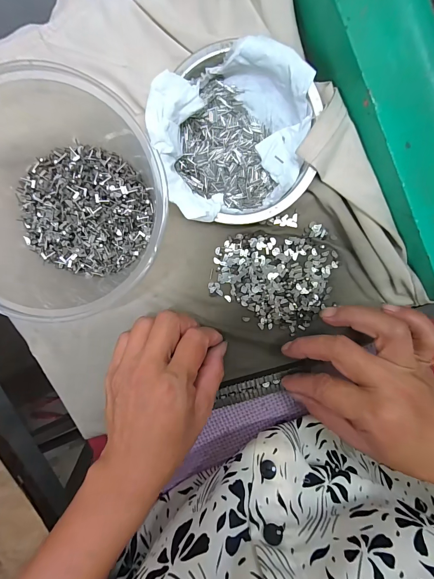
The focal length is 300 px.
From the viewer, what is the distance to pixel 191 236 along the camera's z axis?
242 mm

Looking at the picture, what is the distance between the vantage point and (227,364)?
257 mm

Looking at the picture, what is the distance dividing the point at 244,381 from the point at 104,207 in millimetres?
181

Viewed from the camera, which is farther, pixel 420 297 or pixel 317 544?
pixel 420 297

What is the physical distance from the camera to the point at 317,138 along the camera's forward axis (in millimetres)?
209

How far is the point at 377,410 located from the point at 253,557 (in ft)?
0.369

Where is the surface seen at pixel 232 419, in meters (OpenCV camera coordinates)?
(0.014, 0.118, 0.268)

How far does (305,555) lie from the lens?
0.176m

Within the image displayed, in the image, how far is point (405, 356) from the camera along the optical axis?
185 mm

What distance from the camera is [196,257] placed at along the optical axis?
24.5 centimetres

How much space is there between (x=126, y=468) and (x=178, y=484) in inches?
3.97

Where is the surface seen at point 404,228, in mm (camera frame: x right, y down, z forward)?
(137, -45, 216)

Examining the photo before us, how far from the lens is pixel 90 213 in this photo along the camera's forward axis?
0.224 meters

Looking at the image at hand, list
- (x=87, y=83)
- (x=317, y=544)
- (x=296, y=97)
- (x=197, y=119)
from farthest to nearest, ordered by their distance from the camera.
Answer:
(x=197, y=119)
(x=296, y=97)
(x=317, y=544)
(x=87, y=83)

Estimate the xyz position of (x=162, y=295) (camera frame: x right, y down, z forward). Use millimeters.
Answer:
(-45, 5, 247)

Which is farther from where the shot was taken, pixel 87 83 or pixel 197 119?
pixel 197 119

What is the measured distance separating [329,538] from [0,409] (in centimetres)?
29.5

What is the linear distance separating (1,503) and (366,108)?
409mm

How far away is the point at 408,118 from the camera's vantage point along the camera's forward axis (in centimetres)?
19.1

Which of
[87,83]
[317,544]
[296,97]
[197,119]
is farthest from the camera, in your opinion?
[197,119]

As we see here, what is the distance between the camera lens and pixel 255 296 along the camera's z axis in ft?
0.818

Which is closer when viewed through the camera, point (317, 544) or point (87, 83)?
point (87, 83)

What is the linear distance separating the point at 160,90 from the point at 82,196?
0.093 meters
